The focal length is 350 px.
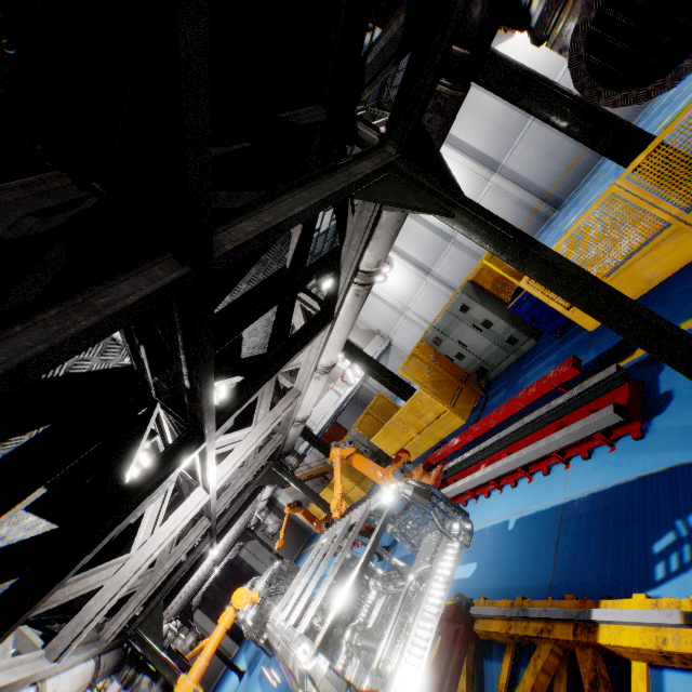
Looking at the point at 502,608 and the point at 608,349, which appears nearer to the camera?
the point at 502,608

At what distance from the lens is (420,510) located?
3.59 metres

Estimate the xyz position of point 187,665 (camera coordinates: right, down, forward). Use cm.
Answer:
(-298, 602, 652)

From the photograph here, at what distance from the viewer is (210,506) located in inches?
199

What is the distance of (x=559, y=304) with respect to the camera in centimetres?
638

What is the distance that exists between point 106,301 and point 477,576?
5.20 metres

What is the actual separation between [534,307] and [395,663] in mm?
6409

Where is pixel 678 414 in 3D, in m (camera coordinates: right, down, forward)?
(3.21, 0.66, 3.34)

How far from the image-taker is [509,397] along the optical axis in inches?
299

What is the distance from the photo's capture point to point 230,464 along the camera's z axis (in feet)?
15.9

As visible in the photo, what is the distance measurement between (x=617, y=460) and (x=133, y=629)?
8.47 m

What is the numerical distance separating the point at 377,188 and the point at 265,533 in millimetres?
14569

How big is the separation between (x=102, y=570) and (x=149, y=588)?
2.03m

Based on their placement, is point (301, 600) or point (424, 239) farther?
point (424, 239)

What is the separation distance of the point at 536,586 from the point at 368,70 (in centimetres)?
489

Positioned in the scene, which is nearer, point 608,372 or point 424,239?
point 608,372

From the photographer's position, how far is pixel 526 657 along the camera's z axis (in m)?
3.11

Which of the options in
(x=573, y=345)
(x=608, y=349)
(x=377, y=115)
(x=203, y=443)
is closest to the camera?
(x=203, y=443)

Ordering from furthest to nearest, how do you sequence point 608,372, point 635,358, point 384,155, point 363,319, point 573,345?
1. point 363,319
2. point 573,345
3. point 635,358
4. point 608,372
5. point 384,155

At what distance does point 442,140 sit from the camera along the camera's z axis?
2797 millimetres

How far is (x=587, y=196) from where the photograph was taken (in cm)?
1463

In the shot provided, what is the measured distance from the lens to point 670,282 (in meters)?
4.92

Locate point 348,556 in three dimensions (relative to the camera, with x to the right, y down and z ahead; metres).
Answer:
(0.05, 3.56, 5.86)
